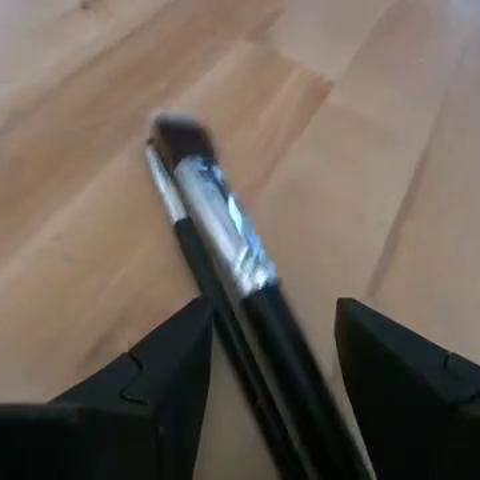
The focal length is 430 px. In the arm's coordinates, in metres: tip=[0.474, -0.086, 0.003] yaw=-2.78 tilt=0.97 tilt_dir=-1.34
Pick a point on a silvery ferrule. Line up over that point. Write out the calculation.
Silvery ferrule: pixel (232, 247)
Where the gripper would land: (275, 323)
Gap right in the image ≈ -0.012 m
Gap up in the image ≈ 0.020 m
Image right, in the arm's axes = (cos(yaw), sin(yaw)) = (cos(-2.78), sin(-2.78)) = (-0.935, -0.354)
Image up, in the arm's axes = (-sin(yaw), cos(yaw)) = (0.354, -0.935)
Move = gap right * image right + gap up * image up = -0.012 * (-0.935, -0.354) + 0.020 * (0.354, -0.935) = (0.018, -0.014) m
Target = tip + move = (0.474, -0.086) + (0.018, -0.014) = (0.492, -0.100) m
Length of the move = sqrt(0.018^2 + (-0.014)^2) = 0.023 m
Already lined up (within 0.02 m)? 0.023 >= 0.02, so no
